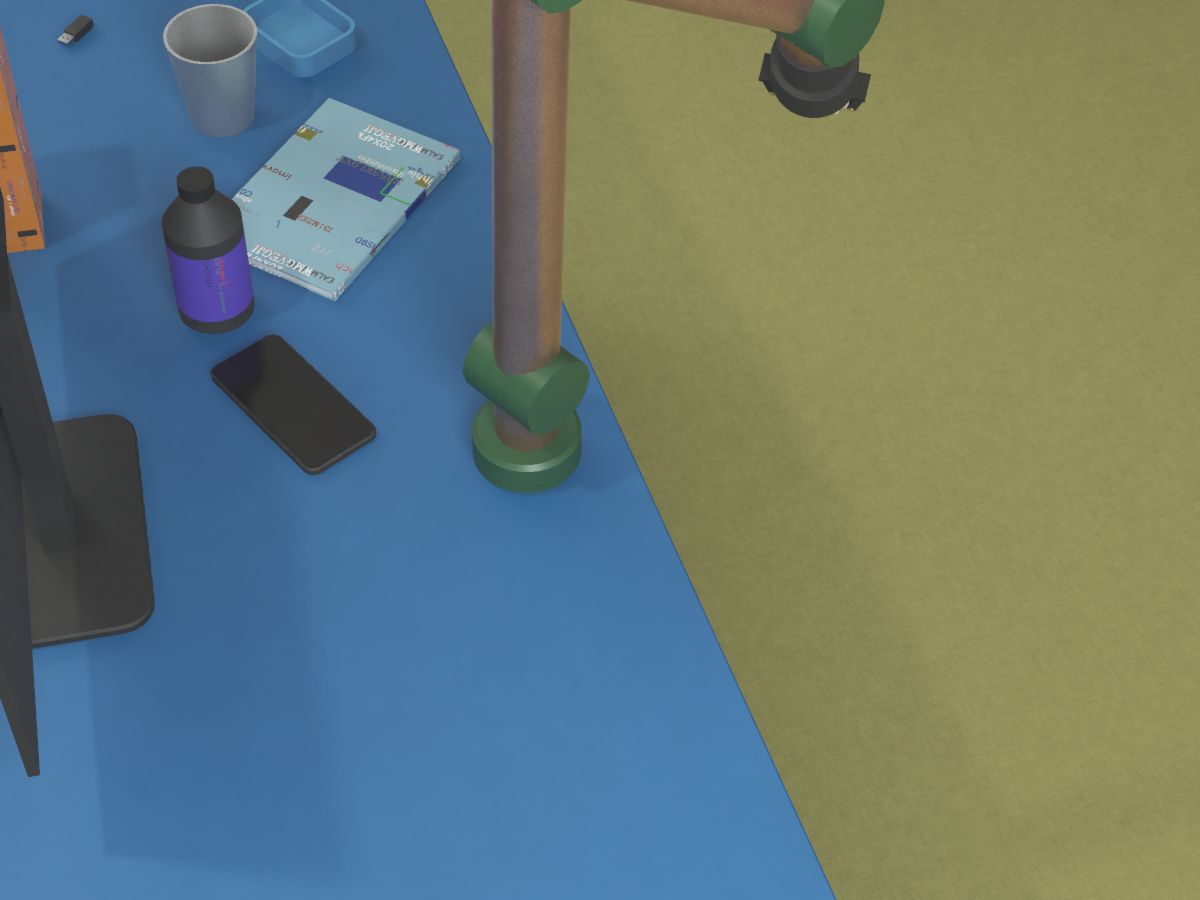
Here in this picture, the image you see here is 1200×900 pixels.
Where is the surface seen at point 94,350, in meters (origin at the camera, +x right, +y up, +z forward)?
(-0.430, 0.085, 1.840)

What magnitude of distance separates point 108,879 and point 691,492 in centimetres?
146.7

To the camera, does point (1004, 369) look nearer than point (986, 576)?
No

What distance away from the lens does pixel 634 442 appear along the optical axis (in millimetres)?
2943

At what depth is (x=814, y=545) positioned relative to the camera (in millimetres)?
2837

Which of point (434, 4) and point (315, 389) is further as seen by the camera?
point (434, 4)

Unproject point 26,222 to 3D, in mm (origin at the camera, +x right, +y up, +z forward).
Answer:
(-501, 199, 1888)

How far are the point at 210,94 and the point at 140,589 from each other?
52.1 centimetres

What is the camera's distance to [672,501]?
2879 millimetres

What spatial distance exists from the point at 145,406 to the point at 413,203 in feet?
1.041

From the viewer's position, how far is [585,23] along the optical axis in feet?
11.505

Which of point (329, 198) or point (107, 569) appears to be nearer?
point (107, 569)

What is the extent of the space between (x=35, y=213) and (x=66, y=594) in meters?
0.393

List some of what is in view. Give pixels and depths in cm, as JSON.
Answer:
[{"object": "tray", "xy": [302, 34], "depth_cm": 210.5}, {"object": "plug", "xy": [76, 30], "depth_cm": 209.2}]

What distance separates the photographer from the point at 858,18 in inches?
60.72

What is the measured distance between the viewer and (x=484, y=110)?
11.049ft

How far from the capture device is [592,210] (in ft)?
10.598

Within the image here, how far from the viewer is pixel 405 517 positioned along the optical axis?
1.732m
